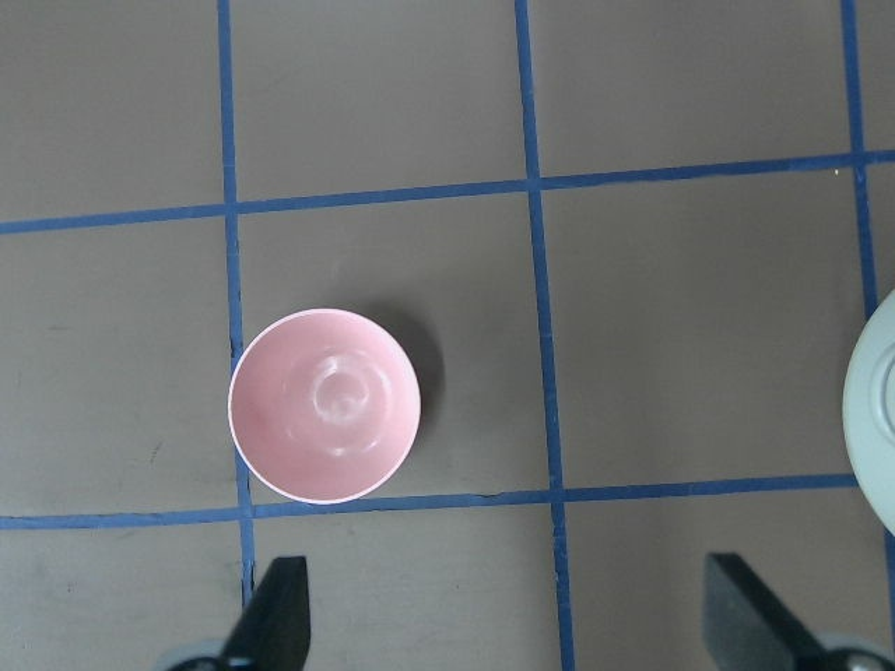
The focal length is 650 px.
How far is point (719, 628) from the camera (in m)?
0.137
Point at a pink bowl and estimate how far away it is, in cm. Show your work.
Position in the image: (325, 390)
Edge pixels: (324, 309), (324, 502)
Apparent size = 502 - 309 = 193 px
Actual size ≈ 13.4 cm
Distance = focal length · actual size / apparent size = 650 · 13.4 / 193 = 45.1 cm
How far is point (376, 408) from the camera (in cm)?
49.1
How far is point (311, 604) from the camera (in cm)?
49.6
